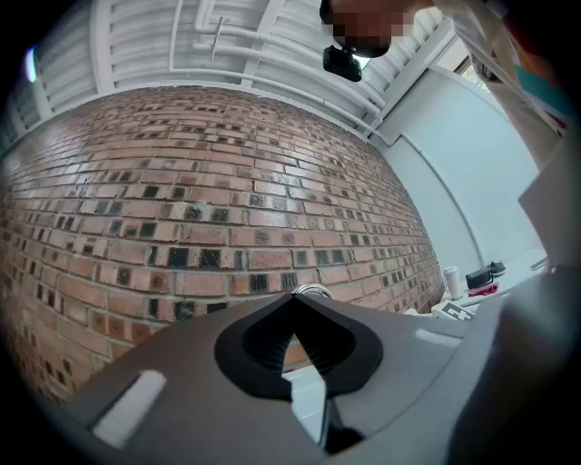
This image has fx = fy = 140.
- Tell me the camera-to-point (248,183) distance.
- About 43.2 cm
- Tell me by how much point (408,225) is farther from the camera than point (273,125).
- About 16.6 cm
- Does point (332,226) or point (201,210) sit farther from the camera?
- Point (332,226)
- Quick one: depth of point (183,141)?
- About 39.8 cm
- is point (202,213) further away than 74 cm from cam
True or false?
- False
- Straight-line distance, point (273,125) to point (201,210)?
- About 64.6 cm
